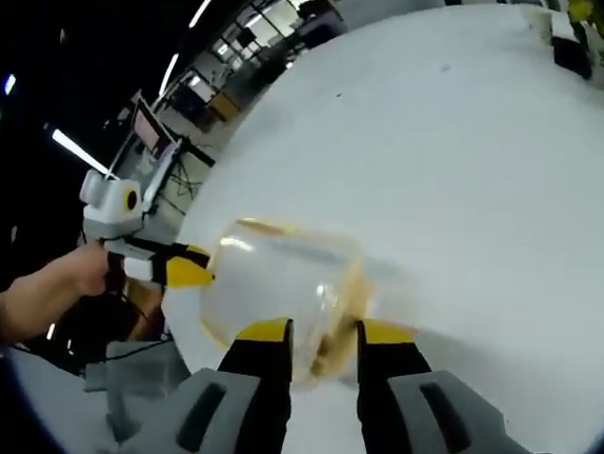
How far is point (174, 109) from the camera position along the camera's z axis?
14.778ft

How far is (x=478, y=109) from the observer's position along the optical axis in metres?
0.171

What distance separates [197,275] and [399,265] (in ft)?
0.609

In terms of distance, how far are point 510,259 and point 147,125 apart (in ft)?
3.252

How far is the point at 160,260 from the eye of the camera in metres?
0.187

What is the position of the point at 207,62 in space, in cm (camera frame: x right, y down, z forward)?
(-256.5, -419.6, 422.4)

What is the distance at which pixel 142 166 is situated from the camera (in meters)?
4.097

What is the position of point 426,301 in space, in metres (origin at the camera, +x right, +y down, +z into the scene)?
(0.094, 0.058, 0.144)

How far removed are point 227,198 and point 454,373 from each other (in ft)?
1.599

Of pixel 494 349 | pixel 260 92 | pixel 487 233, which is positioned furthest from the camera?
pixel 260 92

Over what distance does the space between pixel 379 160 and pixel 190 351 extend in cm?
43.4

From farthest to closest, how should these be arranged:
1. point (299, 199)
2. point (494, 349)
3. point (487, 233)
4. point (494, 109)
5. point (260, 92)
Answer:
point (260, 92) > point (299, 199) > point (494, 109) > point (487, 233) > point (494, 349)

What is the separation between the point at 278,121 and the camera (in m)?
0.505

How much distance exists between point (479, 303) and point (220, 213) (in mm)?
470

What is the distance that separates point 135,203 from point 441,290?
0.323 m

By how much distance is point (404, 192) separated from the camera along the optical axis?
19.9 centimetres

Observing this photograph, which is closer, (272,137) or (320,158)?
(320,158)

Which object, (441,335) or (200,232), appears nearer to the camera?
(441,335)

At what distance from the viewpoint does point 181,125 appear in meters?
4.740

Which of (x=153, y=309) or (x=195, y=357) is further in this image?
(x=153, y=309)

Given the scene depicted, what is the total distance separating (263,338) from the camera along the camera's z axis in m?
0.088

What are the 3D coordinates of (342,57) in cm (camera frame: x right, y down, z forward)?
(10.5, -49.1, 50.0)

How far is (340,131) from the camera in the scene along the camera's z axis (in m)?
0.315
